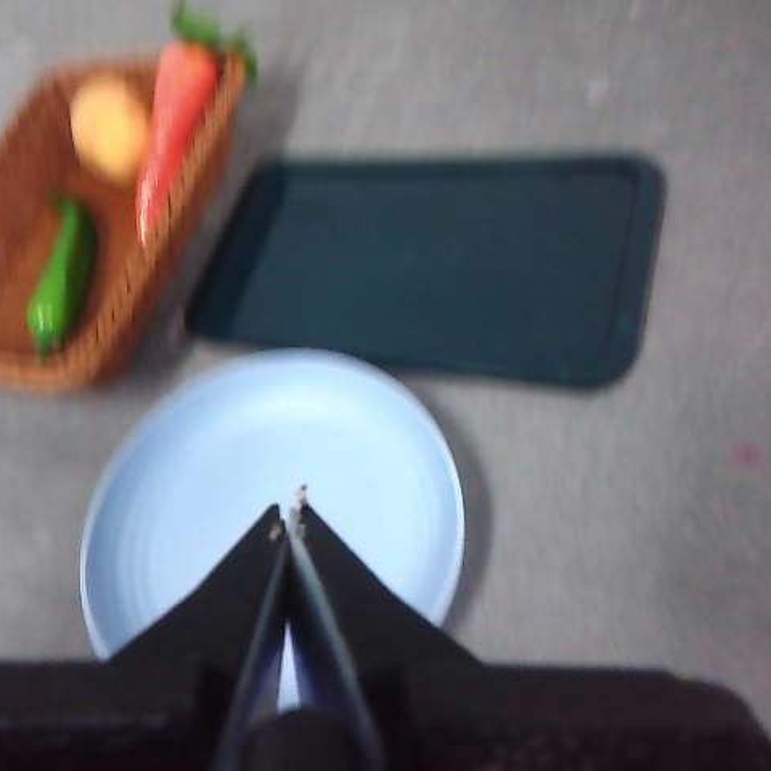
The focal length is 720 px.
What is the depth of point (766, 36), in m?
0.44
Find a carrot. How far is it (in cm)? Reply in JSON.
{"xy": [177, 113], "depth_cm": 48.7}
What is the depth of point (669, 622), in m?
0.30
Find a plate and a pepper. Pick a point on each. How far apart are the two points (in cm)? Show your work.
Plate: pixel (273, 484), depth: about 39.6 cm
Pepper: pixel (63, 273), depth: about 48.4 cm
Difference in the image plane: about 19.2 cm
Depth difference = 48.4 - 39.6 = 8.8 cm
Distance = sqrt(difference in the image plane^2 + depth difference^2) = sqrt(19.2^2 + 8.8^2) = 21.1 cm
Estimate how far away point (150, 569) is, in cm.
39.7
